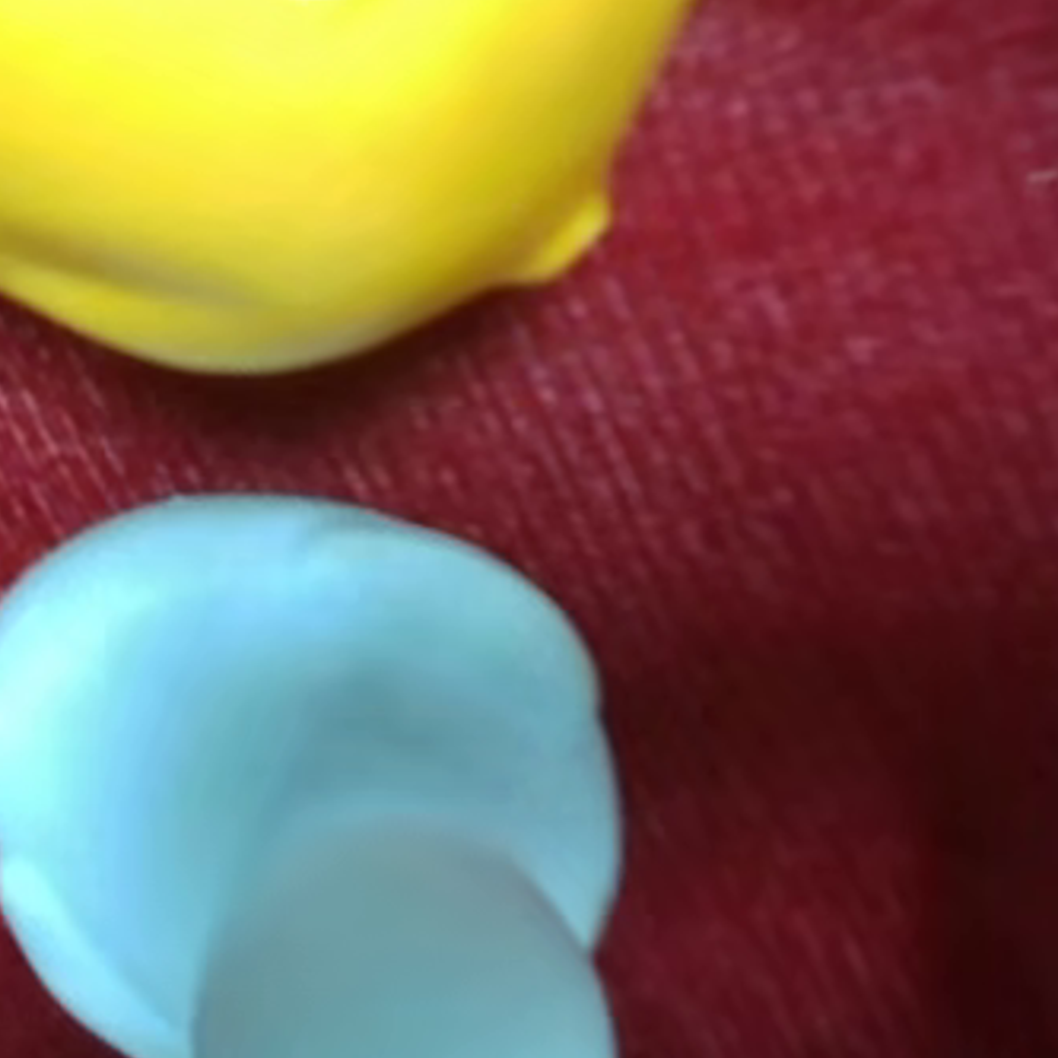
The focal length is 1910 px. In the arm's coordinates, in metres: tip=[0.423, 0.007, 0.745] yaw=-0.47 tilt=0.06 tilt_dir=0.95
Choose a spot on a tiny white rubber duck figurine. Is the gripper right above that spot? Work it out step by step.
Tiny white rubber duck figurine: pixel (278, 745)
Spot straight below the gripper: (379, 856)
Gap right in the picture ≈ -0.006 m
Gap up in the picture ≈ 0.003 m
Picture right, in the arm's axes = (cos(yaw), sin(yaw)) = (cos(-0.47), sin(-0.47)) = (0.892, -0.453)
Picture up, in the arm's axes = (-sin(yaw), cos(yaw)) = (0.453, 0.892)
Move = gap right × picture right + gap up × picture up = -0.006 × (0.892, -0.453) + 0.003 × (0.453, 0.892) = (-0.004, 0.005) m
Target = tip + move = (0.423, 0.007) + (-0.004, 0.005) = (0.419, 0.012) m
Distance to move = √((-0.004)² + 0.005²) = 0.006 m
Lined up (within 0.02 m)? 0.006 < 0.02, so yes
